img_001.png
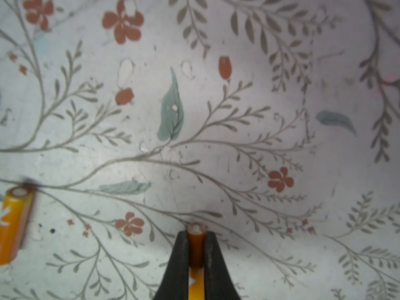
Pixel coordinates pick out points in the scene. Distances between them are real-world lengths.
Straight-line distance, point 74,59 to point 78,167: 5.0 centimetres.
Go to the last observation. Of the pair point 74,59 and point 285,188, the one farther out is point 285,188.
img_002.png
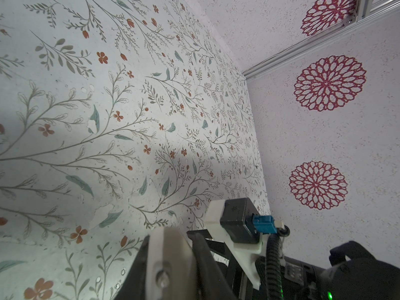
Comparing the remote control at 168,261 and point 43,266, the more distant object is point 43,266.
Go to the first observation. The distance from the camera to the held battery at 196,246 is 9.3 centimetres.
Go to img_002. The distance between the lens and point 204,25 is 56.8 centimetres.
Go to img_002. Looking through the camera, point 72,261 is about 14.5 centimetres away.
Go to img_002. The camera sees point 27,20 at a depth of 14.7 centimetres.
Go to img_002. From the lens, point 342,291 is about 14.0 centimetres away.
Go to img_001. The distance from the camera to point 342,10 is 7.4 centimetres.
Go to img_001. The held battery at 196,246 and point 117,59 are 9.7 centimetres apart.
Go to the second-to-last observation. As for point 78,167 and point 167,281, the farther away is point 78,167.
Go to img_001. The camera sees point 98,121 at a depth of 8.2 centimetres.
